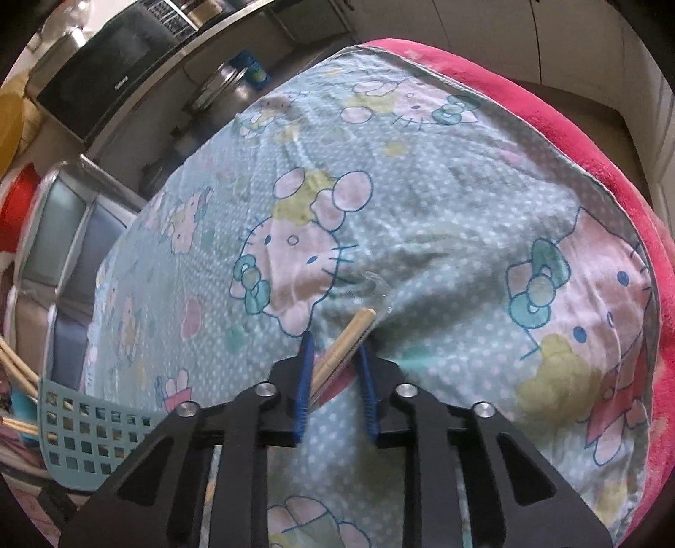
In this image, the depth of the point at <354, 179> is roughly 15.9 cm.
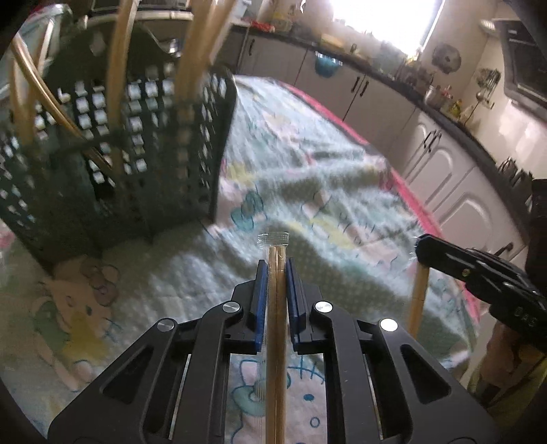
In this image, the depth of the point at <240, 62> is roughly 118.5 cm.
